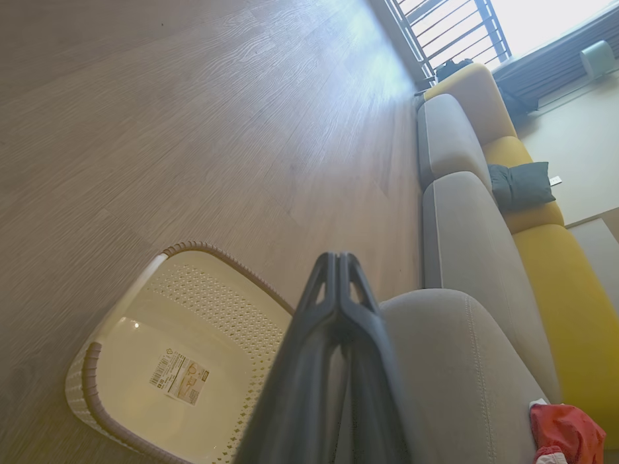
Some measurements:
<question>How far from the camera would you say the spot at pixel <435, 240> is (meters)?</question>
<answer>1.43 metres</answer>
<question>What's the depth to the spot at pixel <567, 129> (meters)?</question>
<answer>2.49 metres</answer>
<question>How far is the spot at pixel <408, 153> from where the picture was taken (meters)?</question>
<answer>1.95 metres</answer>
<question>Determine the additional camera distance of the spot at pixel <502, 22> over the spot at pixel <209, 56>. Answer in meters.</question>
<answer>1.92 metres</answer>
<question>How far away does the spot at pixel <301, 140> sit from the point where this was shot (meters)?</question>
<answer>1.04 metres</answer>
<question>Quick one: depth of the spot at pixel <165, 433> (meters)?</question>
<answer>0.46 metres</answer>
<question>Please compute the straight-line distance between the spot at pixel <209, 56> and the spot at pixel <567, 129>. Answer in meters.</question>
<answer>2.98 metres</answer>
